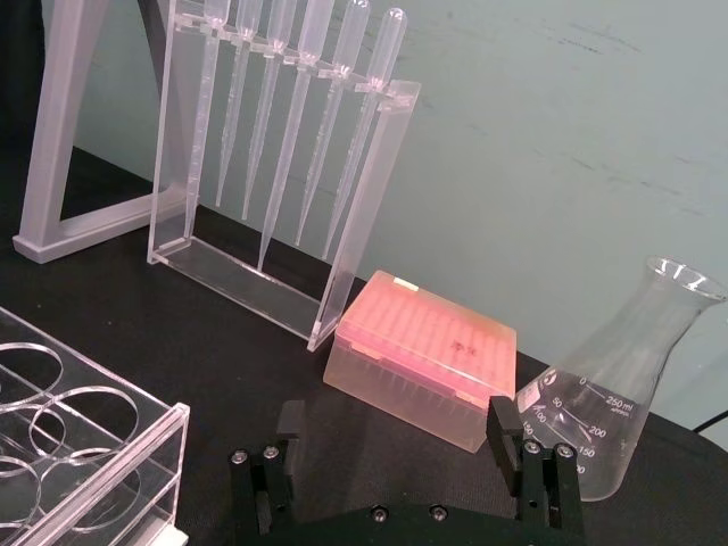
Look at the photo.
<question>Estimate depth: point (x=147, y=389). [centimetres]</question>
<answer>26 centimetres</answer>
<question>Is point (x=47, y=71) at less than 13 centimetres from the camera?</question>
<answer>nope</answer>
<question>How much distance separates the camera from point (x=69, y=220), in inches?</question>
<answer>14 inches</answer>
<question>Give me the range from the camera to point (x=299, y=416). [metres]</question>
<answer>0.15 metres</answer>
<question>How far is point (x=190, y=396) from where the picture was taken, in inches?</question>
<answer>10 inches</answer>
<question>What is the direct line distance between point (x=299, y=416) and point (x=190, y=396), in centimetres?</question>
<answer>14 centimetres</answer>
